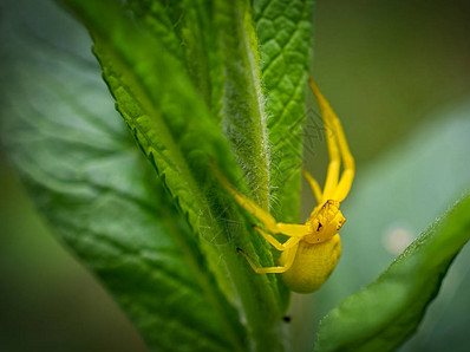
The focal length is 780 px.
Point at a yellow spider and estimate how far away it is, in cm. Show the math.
Location: (322, 221)
Endpoints: (289, 287), (332, 110)
Apparent span = sqrt((332 - 289)^2 + (287 - 110)^2) = 182 px
Actual span ≈ 1.5 cm
Distance = focal length * actual span / apparent span = 780 * 1.5 / 182 = 6.4 cm
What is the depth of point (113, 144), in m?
0.065
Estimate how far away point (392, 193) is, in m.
0.082
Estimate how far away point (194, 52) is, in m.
0.050
